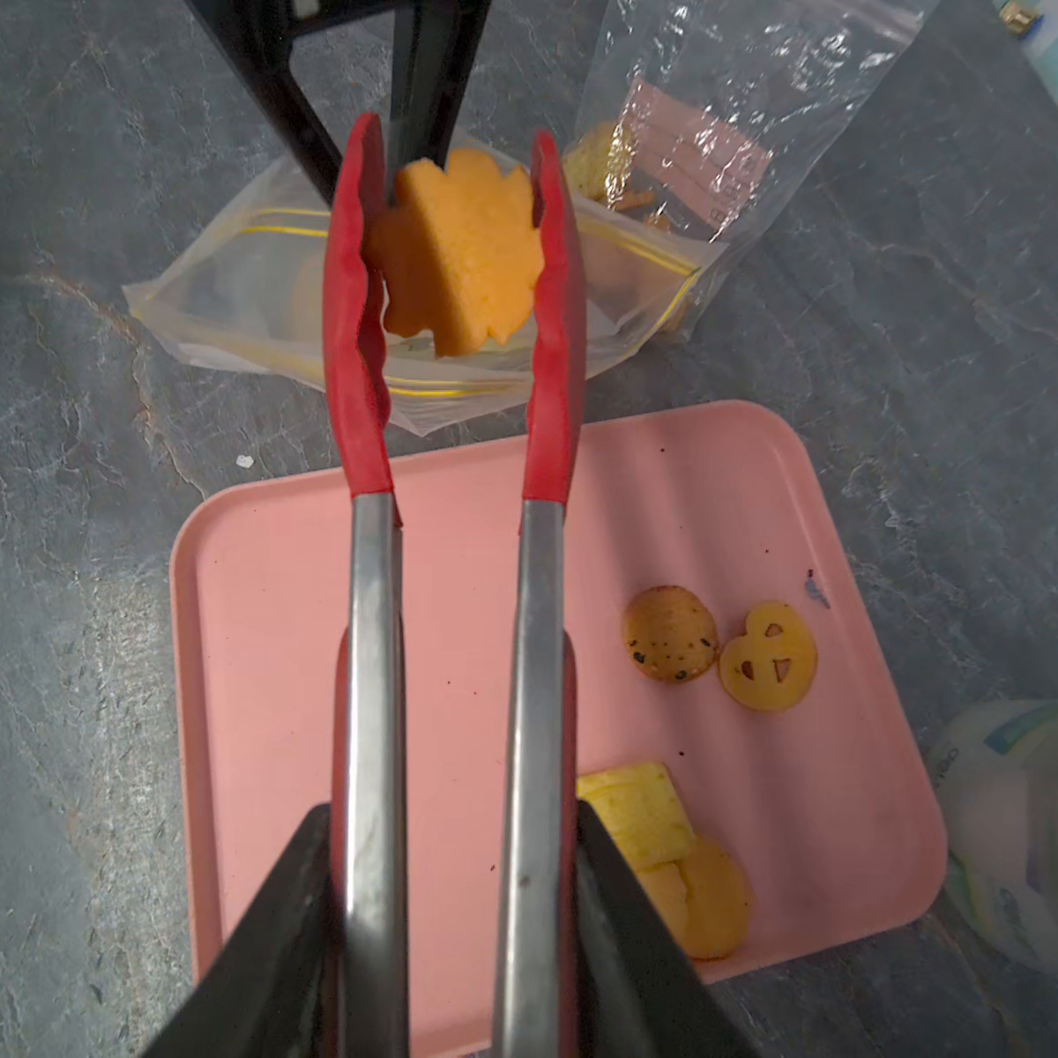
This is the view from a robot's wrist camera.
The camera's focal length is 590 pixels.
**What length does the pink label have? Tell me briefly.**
Looks like 80 millimeters.

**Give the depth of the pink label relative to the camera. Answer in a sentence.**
It's about 287 millimeters away.

